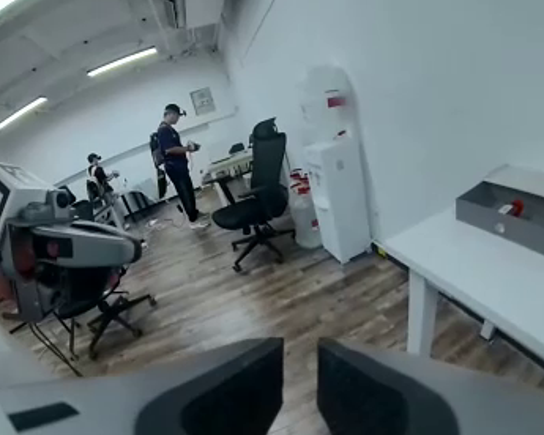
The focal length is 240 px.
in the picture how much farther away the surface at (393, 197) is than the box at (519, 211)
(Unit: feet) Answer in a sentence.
The surface at (393, 197) is 2.8ft farther back.

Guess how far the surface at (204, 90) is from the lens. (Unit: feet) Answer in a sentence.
I'd say 13.4ft.

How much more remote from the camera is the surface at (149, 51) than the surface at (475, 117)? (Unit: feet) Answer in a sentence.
The surface at (149, 51) is farther by 7.7ft.

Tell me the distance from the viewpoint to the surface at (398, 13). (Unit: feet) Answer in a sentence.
It's about 2.3ft away.

